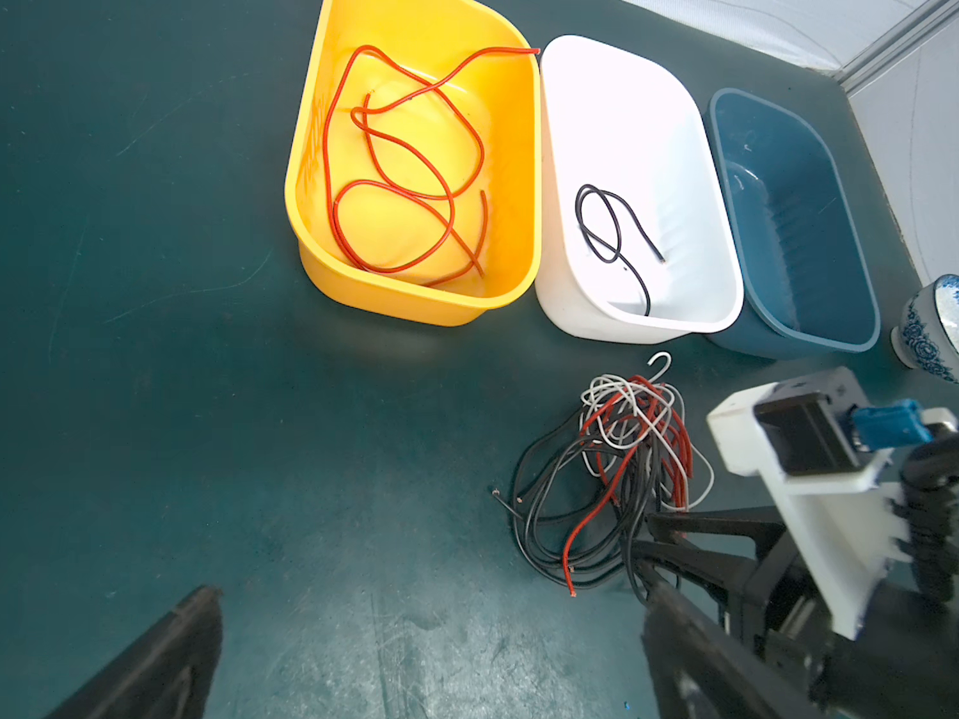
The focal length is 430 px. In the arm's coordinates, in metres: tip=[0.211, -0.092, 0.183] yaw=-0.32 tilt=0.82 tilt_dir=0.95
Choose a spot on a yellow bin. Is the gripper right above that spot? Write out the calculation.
Yellow bin: at (435, 33)
Spot straight below the gripper: (334, 555)
Gap right in the picture ≈ 0.056 m
Gap up in the picture ≈ 0.369 m
Picture right, in the arm's axes = (cos(yaw), sin(yaw)) = (cos(-0.32), sin(-0.32)) = (0.949, -0.315)
Picture up, in the arm's axes = (-sin(yaw), cos(yaw)) = (0.315, 0.949)
Move = gap right × picture right + gap up × picture up = 0.056 × (0.949, -0.315) + 0.369 × (0.315, 0.949) = (0.169, 0.333) m
Target = tip + move = (0.211, -0.092) + (0.169, 0.333) = (0.380, 0.241) m
Length of the move = √(0.169² + 0.333²) = 0.373 m
Lined up (within 0.02 m)? 0.373 ≥ 0.02, so no
